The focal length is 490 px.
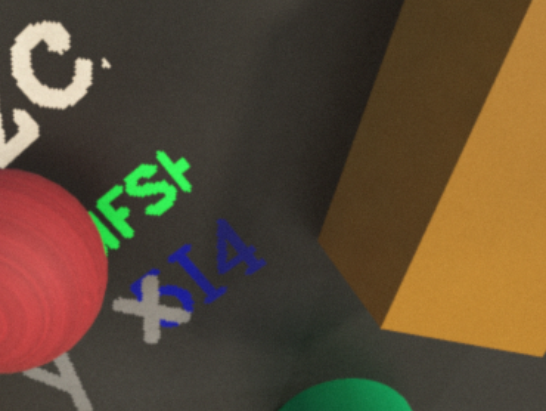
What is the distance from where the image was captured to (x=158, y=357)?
0.437ft

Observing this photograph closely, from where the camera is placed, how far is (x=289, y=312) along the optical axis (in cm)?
13.7

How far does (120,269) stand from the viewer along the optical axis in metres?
0.123

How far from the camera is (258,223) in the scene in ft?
0.416

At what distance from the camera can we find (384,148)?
0.109 metres

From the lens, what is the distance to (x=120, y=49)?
0.353 feet
